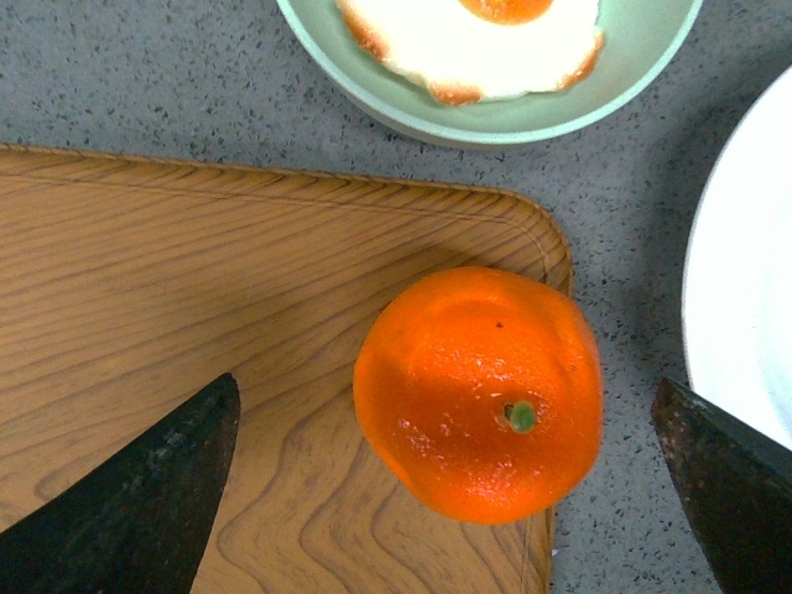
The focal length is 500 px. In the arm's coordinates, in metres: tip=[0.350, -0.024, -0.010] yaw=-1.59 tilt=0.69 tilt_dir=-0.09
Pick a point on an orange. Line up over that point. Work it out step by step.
Orange: pixel (477, 384)
Going straight down, the gripper lands at: (429, 392)
Error right in the image ~ 0.012 m
Error up in the image ~ 0.002 m
Image right, in the arm's axes = (cos(yaw), sin(yaw)) = (cos(-1.59), sin(-1.59)) = (-0.019, -1.000)
Image up, in the arm's axes = (-sin(yaw), cos(yaw)) = (1.000, -0.019)
Move = error right * image right + error up * image up = 0.012 * (-0.019, -1.000) + 0.002 * (1.000, -0.019) = (0.002, -0.012) m
New position = tip + move = (0.350, -0.024) + (0.002, -0.012) = (0.352, -0.036) m
Distance to move = sqrt(0.002**2 + (-0.012)**2) = 0.012 m
Lined up before the move (within 0.02 m)? 0.012 < 0.02, so yes
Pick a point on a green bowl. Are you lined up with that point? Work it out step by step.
Green bowl: pixel (634, 31)
Going straight down, the gripper lands at: (429, 392)
Error right in the image ~ 0.071 m
Error up in the image ~ 0.121 m
Image right, in the arm's axes = (cos(yaw), sin(yaw)) = (cos(-1.59), sin(-1.59)) = (-0.019, -1.000)
Image up, in the arm's axes = (-sin(yaw), cos(yaw)) = (1.000, -0.019)
Move = error right * image right + error up * image up = 0.071 * (-0.019, -1.000) + 0.121 * (1.000, -0.019) = (0.120, -0.073) m
New position = tip + move = (0.350, -0.024) + (0.120, -0.073) = (0.470, -0.097) m
Distance to move = sqrt(0.120**2 + (-0.073)**2) = 0.140 m
Lined up (within 0.02 m)? 0.140 >= 0.02, so no
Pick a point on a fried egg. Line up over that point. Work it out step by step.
Fried egg: pixel (472, 50)
Going straight down, the gripper lands at: (429, 392)
Error right in the image ~ 0.018 m
Error up in the image ~ 0.118 m
Image right, in the arm's axes = (cos(yaw), sin(yaw)) = (cos(-1.59), sin(-1.59)) = (-0.019, -1.000)
Image up, in the arm's axes = (-sin(yaw), cos(yaw)) = (1.000, -0.019)
Move = error right * image right + error up * image up = 0.018 * (-0.019, -1.000) + 0.118 * (1.000, -0.019) = (0.118, -0.020) m
New position = tip + move = (0.350, -0.024) + (0.118, -0.020) = (0.468, -0.044) m
Distance to move = sqrt(0.118**2 + (-0.020)**2) = 0.120 m
Lined up before the move (within 0.02 m)? 0.120 >= 0.02, so no
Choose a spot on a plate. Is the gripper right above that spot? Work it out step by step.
Plate: pixel (738, 269)
Going straight down, the gripper lands at: (429, 392)
Error right in the image ~ 0.116 m
Error up in the image ~ 0.045 m
Image right, in the arm's axes = (cos(yaw), sin(yaw)) = (cos(-1.59), sin(-1.59)) = (-0.019, -1.000)
Image up, in the arm's axes = (-sin(yaw), cos(yaw)) = (1.000, -0.019)
Move = error right * image right + error up * image up = 0.116 * (-0.019, -1.000) + 0.045 * (1.000, -0.019) = (0.043, -0.117) m
New position = tip + move = (0.350, -0.024) + (0.043, -0.117) = (0.393, -0.141) m
Distance to move = sqrt(0.043**2 + (-0.117)**2) = 0.125 m
Lined up (within 0.02 m)? 0.125 >= 0.02, so no
